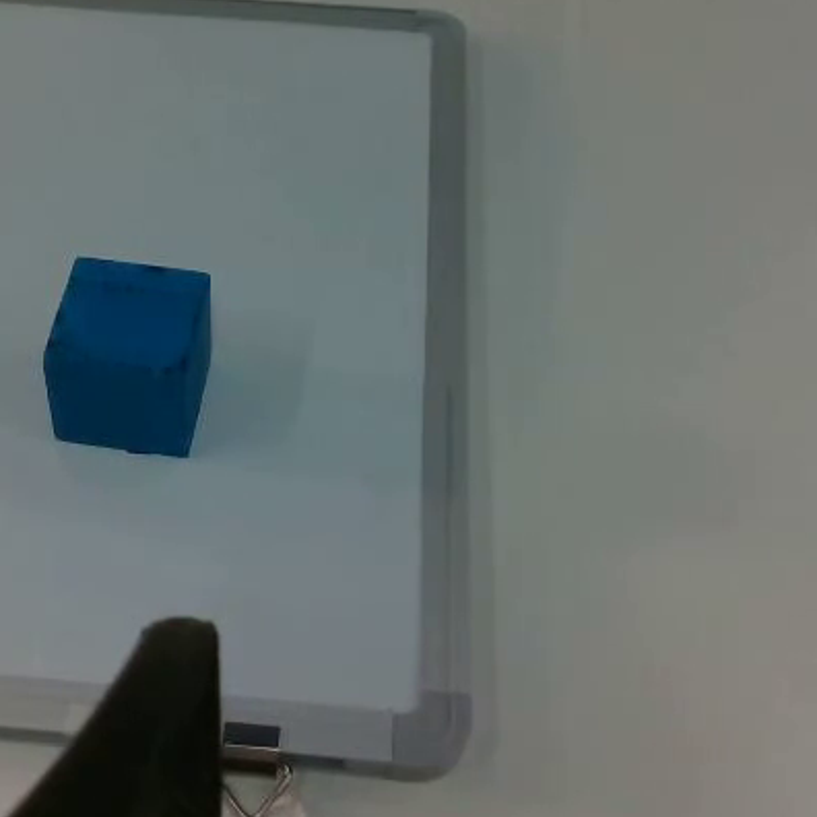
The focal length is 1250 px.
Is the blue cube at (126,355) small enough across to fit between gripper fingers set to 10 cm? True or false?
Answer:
true
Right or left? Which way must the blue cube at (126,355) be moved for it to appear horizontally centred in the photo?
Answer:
right
